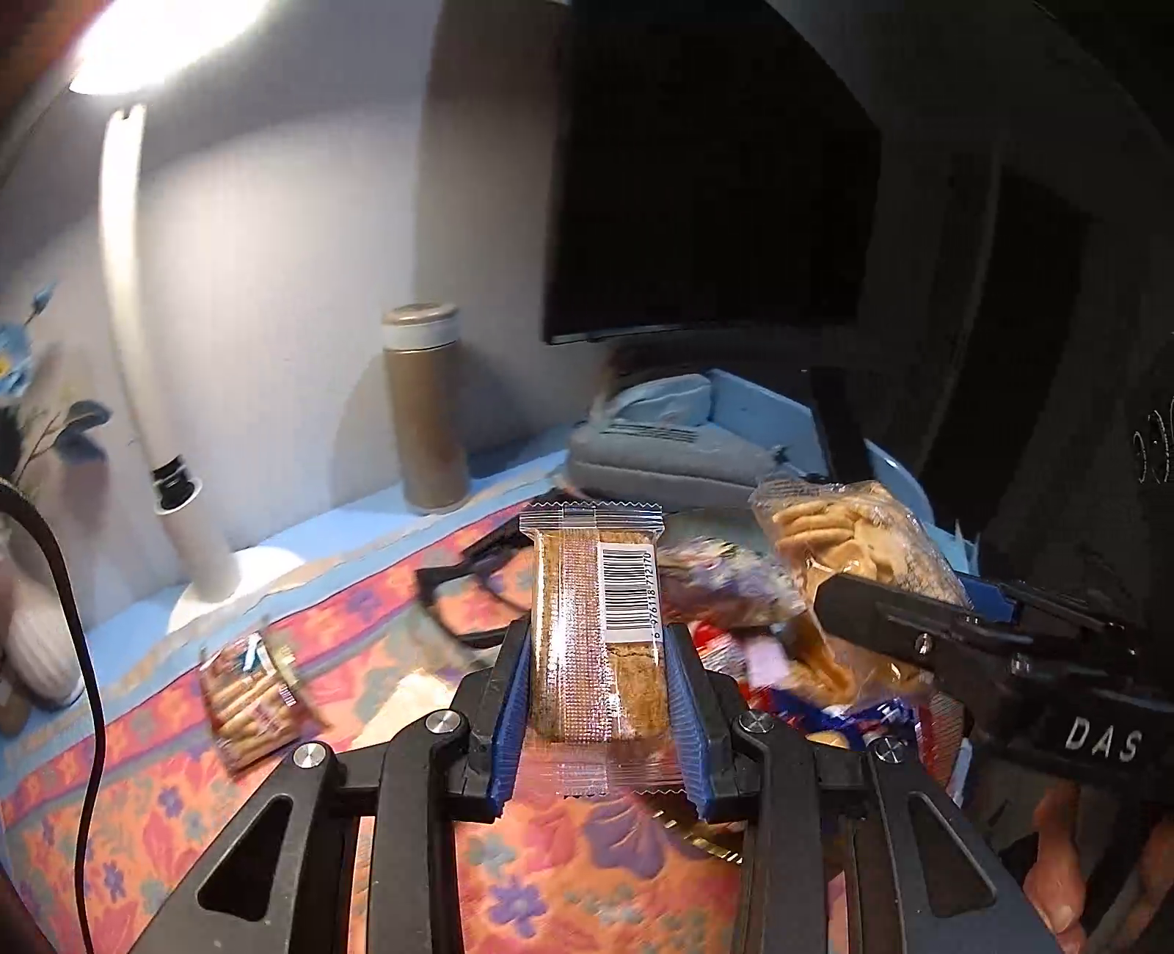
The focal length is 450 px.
**Question:** Compare the true physical dimensions of the brown snack bar at (587,631) and the brown thermos at (426,411). Which is smaller?
**Answer:** the brown snack bar

**Question:** To get the brown snack bar at (587,631) over to the striped biscuit pack at (252,690), would it have to go right or left in the image?
**Answer:** left

**Question:** What camera-frame translation would place the brown thermos at (426,411) exactly where the dark screen at (703,167) is (left/right, up/down, forward/back)? In cm, please. No need to be exact.
**Answer:** 27cm to the right / 29cm up / 0cm back

